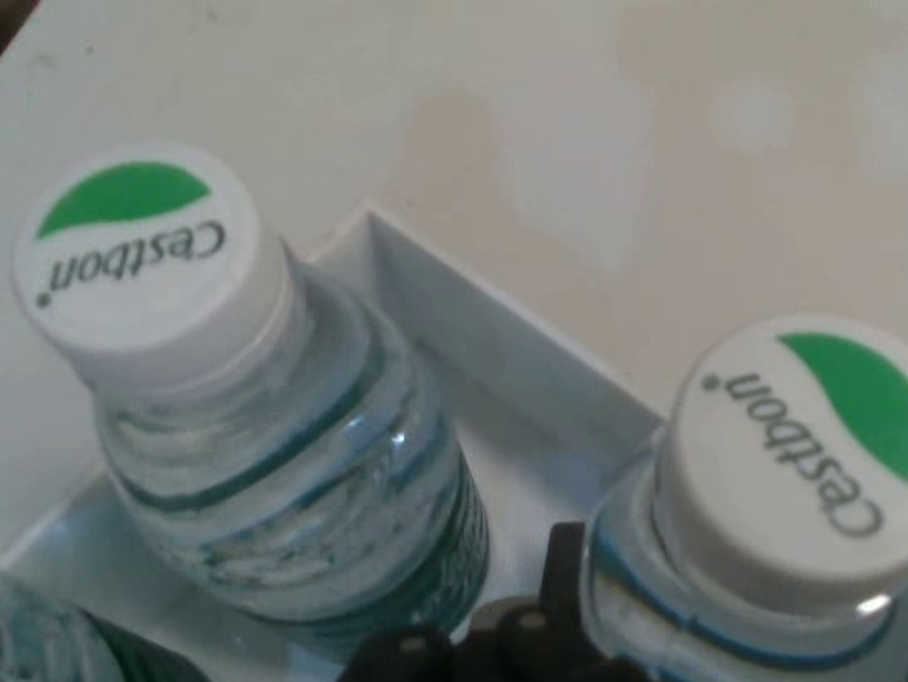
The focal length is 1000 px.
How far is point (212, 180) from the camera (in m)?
0.14
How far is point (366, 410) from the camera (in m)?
0.17
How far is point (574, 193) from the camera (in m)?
0.36
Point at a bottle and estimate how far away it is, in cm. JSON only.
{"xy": [286, 461], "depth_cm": 16.3}
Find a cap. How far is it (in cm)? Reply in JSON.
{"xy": [153, 275], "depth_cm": 12.9}
